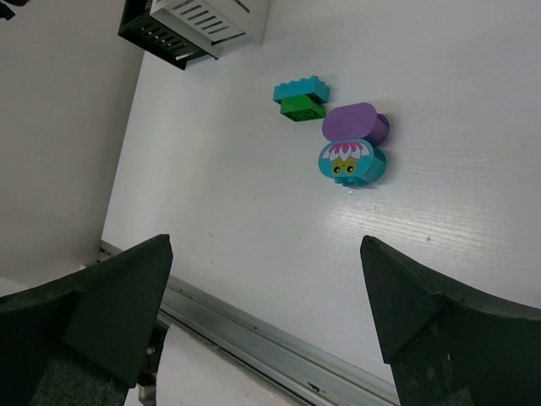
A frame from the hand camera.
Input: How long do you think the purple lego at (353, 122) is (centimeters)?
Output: 6.7cm
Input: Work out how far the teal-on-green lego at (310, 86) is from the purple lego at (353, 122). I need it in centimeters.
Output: 8.0cm
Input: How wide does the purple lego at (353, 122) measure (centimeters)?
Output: 3.7cm
